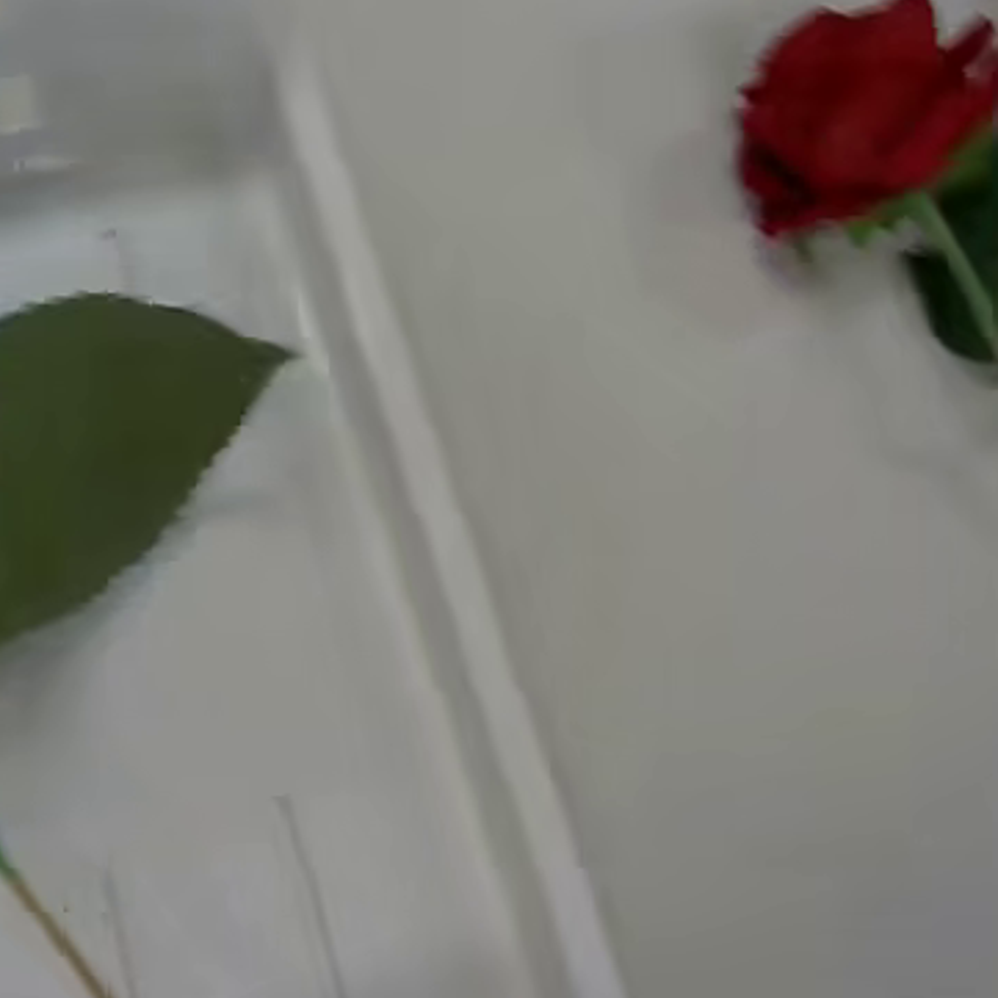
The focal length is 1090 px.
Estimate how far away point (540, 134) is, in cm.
37.8
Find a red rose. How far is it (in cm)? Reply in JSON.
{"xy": [830, 117], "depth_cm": 33.5}
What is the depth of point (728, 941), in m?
0.33
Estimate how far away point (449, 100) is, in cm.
37.5
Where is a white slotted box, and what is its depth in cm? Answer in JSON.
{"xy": [308, 800], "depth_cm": 30.7}
